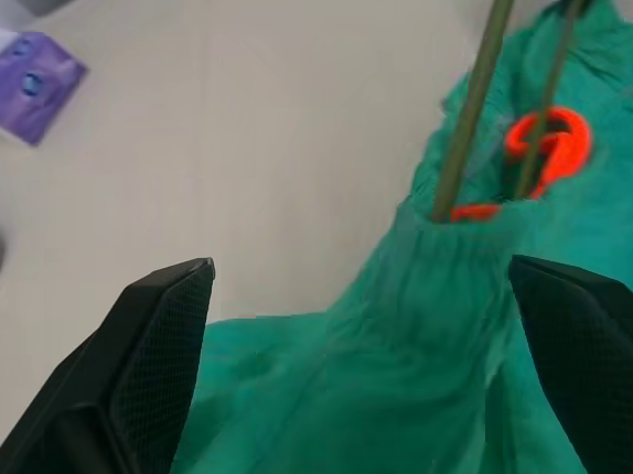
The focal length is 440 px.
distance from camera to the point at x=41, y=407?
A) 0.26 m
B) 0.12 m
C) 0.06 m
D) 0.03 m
C
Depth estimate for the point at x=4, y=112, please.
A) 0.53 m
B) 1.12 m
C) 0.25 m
A
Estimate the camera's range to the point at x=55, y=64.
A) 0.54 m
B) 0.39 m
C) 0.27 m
A
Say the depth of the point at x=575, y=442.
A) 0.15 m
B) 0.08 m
B
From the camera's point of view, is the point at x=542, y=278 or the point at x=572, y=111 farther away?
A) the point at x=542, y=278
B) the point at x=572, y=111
B
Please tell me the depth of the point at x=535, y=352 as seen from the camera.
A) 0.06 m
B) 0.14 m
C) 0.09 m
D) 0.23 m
C
